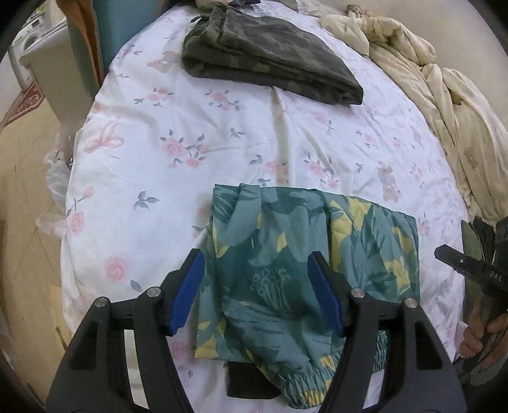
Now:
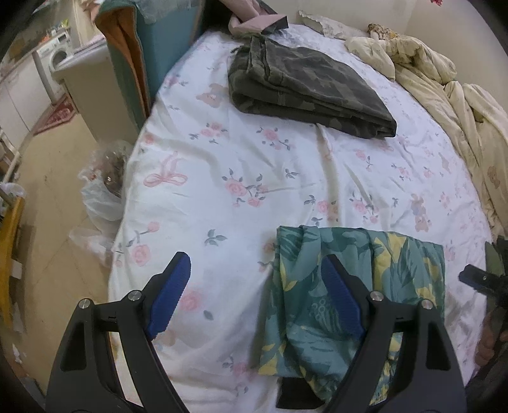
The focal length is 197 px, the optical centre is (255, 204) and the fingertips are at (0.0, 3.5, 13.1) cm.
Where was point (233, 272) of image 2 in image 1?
[163, 237]
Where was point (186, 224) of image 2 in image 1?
[118, 187]
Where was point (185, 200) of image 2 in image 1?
[120, 163]
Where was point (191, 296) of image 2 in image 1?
[117, 264]
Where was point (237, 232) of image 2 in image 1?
[171, 193]
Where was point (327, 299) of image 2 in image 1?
[272, 270]
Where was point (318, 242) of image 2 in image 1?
[257, 202]
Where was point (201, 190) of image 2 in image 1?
[136, 152]
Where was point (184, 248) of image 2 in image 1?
[115, 212]
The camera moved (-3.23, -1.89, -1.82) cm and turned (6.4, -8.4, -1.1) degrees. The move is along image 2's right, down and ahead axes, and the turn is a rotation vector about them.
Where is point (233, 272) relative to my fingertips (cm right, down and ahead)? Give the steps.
Match in image 1: (163, 237)
Lens distortion: too large to triangulate
Depth by eye ≈ 16.4 cm
Right of the camera ≈ -1.9 cm
Down from the camera ≈ 6.0 cm
Offset = (right, down, depth) - fingertips = (-1.9, 6.0, 16.4) - (0.0, 3.5, 13.1) = (-1.9, 2.5, 3.3) cm
Would closing now pinch that exact spot? no
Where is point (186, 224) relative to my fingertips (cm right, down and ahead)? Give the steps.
Match in image 1: (118, 187)
Lens distortion: too large to triangulate
Depth by eye ≈ 17.4 cm
Right of the camera ≈ -6.4 cm
Down from the camera ≈ 1.9 cm
Offset = (right, down, depth) - fingertips = (-6.4, 1.9, 17.4) - (0.0, 3.5, 13.1) = (-6.4, -1.6, 4.3) cm
Would closing now pinch that exact spot? no
